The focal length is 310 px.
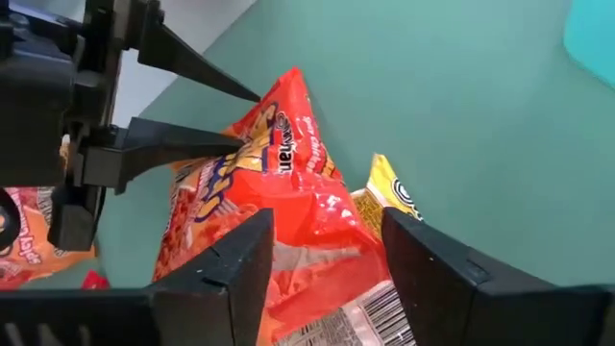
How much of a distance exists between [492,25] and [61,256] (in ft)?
1.122

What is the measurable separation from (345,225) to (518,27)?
136 millimetres

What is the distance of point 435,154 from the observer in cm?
16.5

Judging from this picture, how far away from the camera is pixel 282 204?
13.8 centimetres

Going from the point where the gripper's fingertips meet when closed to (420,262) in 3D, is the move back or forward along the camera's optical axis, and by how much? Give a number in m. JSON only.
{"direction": "back", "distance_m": 0.028}

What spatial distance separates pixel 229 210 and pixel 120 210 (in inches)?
6.47

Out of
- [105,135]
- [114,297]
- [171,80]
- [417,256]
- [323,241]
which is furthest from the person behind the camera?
[171,80]

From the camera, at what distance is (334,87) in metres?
0.196

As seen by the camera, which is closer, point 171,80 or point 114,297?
point 114,297

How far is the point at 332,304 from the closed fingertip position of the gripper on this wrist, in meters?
0.047

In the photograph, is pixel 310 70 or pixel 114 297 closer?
pixel 114 297

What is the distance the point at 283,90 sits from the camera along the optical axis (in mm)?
190

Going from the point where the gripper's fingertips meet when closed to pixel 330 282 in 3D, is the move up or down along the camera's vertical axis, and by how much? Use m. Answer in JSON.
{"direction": "down", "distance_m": 0.028}

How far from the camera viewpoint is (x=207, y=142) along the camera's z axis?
0.191 m

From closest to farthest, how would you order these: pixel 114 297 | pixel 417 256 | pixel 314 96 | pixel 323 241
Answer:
pixel 114 297, pixel 417 256, pixel 323 241, pixel 314 96

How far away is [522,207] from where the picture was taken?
0.145m

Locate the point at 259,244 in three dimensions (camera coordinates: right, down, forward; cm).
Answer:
(-1.2, 1.8, 7.9)

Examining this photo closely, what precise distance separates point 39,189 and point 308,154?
0.791ft

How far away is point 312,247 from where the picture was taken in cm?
13.2

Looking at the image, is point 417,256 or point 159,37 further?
point 159,37

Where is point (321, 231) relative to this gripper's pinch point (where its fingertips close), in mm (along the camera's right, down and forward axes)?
(-4, 6, 22)

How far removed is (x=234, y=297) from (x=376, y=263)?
0.268 feet

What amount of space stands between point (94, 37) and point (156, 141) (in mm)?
58

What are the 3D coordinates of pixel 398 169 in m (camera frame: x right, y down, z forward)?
(0.051, -0.002, 0.171)

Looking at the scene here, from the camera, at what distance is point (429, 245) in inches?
3.05

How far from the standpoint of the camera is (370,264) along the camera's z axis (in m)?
0.129

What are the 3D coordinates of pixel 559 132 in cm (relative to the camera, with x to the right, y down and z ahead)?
(11.8, -1.9, 14.4)
